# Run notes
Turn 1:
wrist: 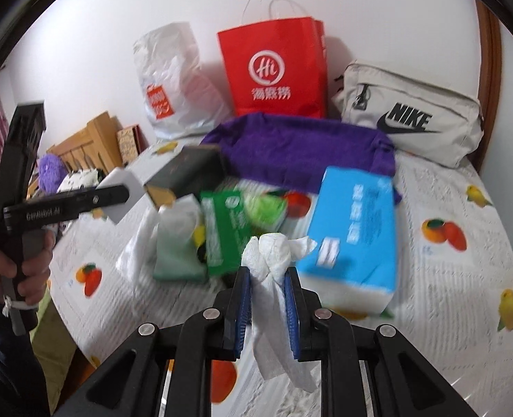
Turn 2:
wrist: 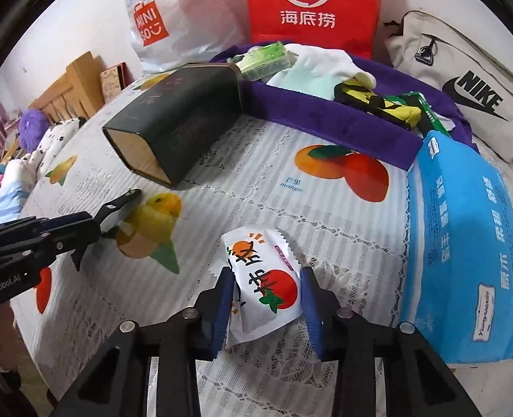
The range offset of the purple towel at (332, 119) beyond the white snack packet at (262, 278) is 6.0 centimeters.
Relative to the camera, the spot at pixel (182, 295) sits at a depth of 12.1 centimeters.
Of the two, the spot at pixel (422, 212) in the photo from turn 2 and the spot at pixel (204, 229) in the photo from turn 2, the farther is the spot at pixel (204, 229) in the photo from turn 2.
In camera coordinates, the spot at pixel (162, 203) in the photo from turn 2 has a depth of 16.5 centimeters.
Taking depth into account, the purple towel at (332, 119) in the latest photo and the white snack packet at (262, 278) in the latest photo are 14.7 centimeters apart.
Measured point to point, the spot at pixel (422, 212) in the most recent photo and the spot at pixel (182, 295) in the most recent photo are 16.6 centimeters apart.
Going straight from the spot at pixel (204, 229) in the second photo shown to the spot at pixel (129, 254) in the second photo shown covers 6.4 centimeters.
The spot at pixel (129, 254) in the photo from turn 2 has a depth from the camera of 14.1 centimeters.
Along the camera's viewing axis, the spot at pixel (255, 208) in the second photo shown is 15.4 centimeters out.
